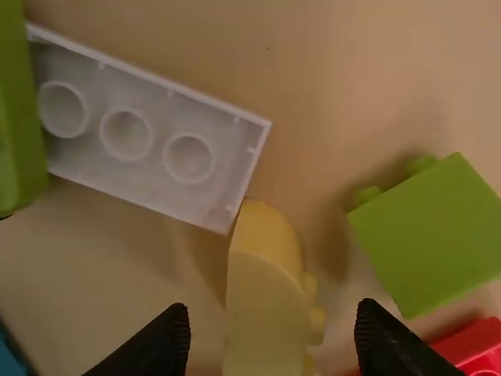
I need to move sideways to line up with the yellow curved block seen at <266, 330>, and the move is 0.2 centimeters left.
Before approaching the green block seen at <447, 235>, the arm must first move 4.1 centimeters right and 3.2 centimeters up.
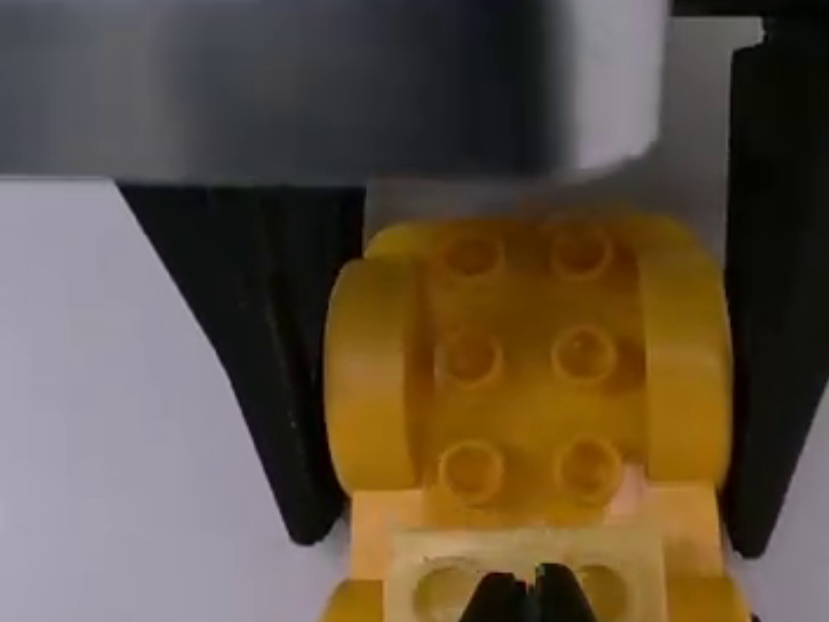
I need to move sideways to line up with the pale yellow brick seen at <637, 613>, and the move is 1.3 centimeters right.
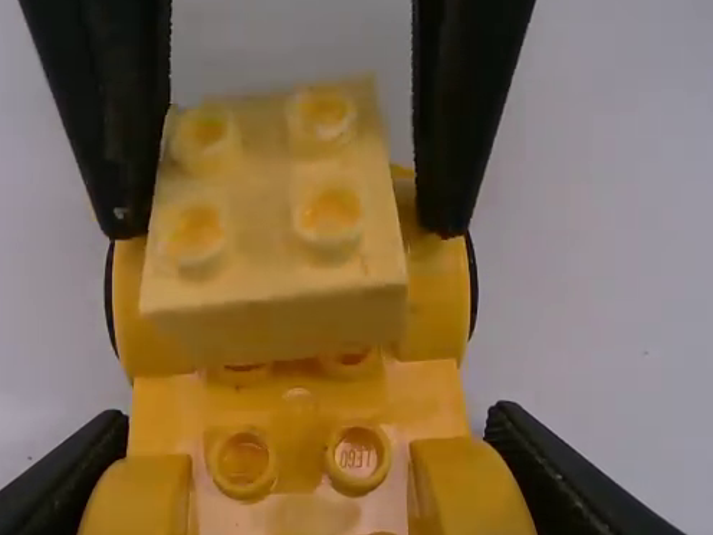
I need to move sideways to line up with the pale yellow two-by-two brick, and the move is 0.5 centimeters left.
